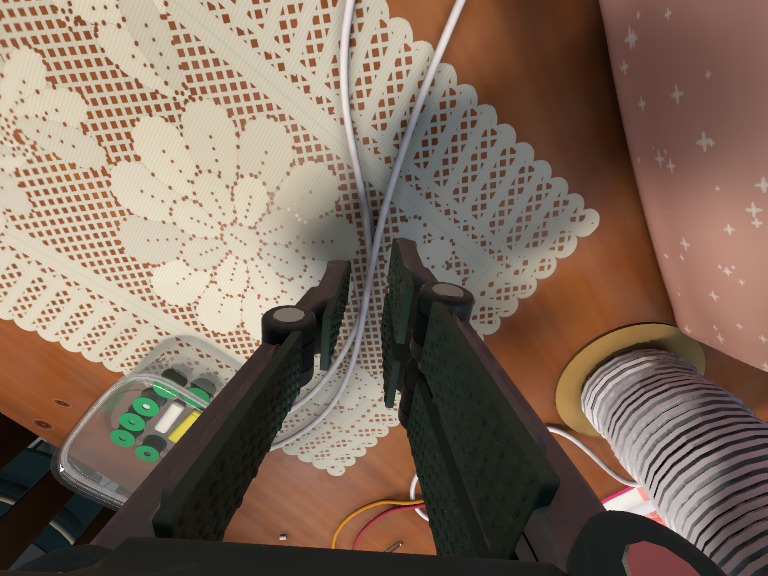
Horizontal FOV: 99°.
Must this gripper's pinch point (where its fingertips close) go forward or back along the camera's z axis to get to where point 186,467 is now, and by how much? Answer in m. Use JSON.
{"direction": "back", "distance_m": 0.109}

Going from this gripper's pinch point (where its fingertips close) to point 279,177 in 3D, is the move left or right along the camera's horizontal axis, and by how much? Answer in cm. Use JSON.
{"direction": "left", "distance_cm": 5.7}

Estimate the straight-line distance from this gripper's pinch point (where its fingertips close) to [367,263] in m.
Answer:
0.059

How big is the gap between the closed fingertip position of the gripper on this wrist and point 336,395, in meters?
0.136

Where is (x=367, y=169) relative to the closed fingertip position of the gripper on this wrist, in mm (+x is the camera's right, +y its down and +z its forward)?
(-1, -82, 33)

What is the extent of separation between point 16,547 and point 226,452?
1.452 ft

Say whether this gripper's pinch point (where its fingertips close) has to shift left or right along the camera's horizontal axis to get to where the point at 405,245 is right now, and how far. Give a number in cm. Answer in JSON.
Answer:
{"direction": "right", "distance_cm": 2.0}

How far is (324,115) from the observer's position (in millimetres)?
196

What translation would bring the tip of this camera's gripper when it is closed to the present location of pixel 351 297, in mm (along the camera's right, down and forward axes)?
(-15, 0, 71)

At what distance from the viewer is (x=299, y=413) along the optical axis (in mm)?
291

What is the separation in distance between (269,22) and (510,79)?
137 millimetres

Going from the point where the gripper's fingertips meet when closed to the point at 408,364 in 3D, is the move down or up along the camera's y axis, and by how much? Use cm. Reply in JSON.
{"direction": "down", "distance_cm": 2.4}

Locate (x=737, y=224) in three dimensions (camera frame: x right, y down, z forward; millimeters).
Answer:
(160, -29, 150)

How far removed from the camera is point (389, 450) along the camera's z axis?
1.025 ft

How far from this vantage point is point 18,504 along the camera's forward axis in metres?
0.325

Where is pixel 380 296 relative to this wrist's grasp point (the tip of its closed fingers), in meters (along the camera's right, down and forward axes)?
(0.007, -0.001, 0.070)

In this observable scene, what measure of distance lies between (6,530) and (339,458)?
320mm

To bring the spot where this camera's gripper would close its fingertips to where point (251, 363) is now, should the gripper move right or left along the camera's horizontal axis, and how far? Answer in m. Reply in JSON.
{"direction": "left", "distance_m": 0.033}

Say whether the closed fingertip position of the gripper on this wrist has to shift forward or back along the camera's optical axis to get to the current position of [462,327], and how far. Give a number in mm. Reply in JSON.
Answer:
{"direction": "back", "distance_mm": 77}

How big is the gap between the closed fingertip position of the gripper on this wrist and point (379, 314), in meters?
0.078
